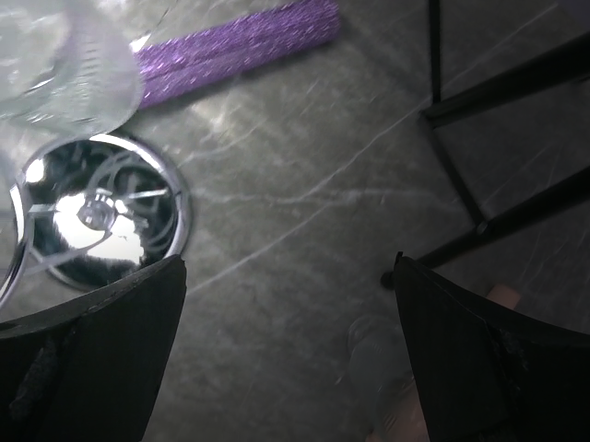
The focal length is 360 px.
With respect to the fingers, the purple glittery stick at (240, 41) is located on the left.
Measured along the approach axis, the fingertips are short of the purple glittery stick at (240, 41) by 22.2 cm.
